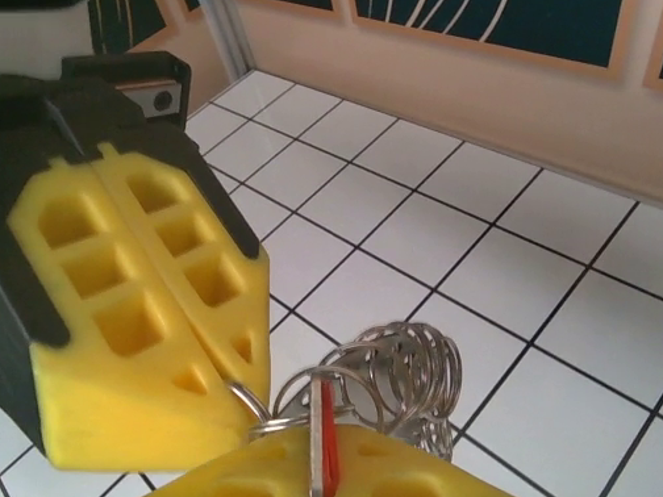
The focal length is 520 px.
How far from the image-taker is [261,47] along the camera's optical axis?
84.5 cm

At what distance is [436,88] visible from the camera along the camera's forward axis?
2.109 ft

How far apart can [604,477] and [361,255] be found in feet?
0.948

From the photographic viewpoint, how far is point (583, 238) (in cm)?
50.6

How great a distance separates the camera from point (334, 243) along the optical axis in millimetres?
568

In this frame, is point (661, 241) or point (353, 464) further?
point (661, 241)

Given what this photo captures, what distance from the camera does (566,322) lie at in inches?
17.81

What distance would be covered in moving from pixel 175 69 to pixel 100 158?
5.9 cm

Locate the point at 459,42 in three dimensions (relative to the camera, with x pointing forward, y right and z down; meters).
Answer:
(0.580, 0.140, -0.225)

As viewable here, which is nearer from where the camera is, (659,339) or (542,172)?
(659,339)

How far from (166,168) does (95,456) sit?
0.061 m

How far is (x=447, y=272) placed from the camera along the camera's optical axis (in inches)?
20.19

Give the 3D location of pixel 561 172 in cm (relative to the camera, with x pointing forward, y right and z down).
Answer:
(57.6, 25.0, -8.2)

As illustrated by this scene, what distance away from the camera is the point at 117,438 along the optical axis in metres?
0.091

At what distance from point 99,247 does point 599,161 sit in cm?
56.7

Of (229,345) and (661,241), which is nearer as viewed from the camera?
(229,345)

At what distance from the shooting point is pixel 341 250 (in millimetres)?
561

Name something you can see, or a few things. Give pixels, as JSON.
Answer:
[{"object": "key", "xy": [328, 438]}]
